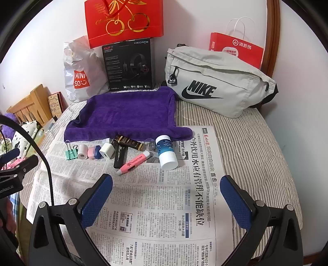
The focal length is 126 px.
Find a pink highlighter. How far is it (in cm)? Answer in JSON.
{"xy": [133, 163], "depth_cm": 26.6}
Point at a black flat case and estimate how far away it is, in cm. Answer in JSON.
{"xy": [120, 156], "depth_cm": 27.7}
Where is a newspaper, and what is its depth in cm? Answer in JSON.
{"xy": [159, 204], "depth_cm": 21.1}
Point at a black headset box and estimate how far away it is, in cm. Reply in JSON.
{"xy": [129, 66], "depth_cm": 44.1}
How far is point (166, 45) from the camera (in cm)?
44.2
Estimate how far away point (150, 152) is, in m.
0.300
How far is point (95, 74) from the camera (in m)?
0.420
